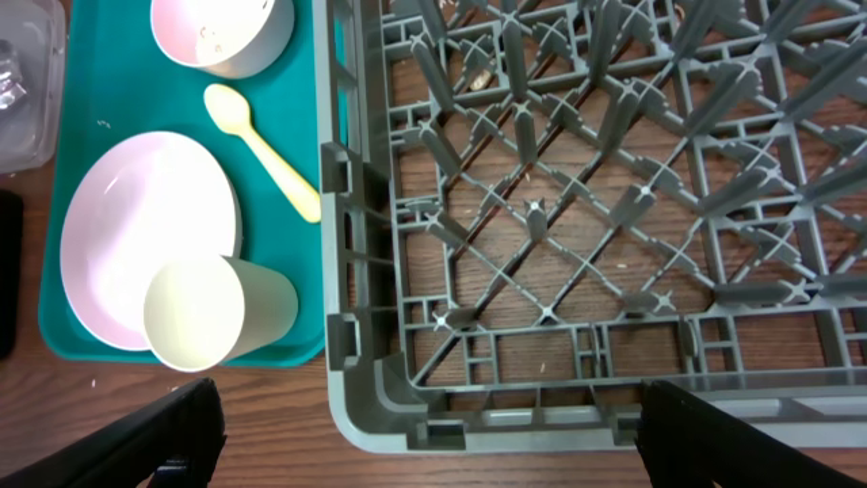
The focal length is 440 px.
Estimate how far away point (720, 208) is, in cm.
24.7
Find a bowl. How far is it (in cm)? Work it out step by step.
Position in the image: (221, 35)
Opposite edges: (155, 39), (289, 39)
Span in pixels = 289 - 155 = 134 px
True span ~ 10.6 cm
Distance = focal length * true span / span in pixels = 440 * 10.6 / 134 = 34.8 cm
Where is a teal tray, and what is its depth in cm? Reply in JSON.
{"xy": [133, 95], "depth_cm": 42.1}
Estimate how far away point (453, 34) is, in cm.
32.8
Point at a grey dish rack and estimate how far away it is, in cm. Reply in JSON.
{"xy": [729, 46], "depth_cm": 28.0}
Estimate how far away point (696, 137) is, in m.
0.278
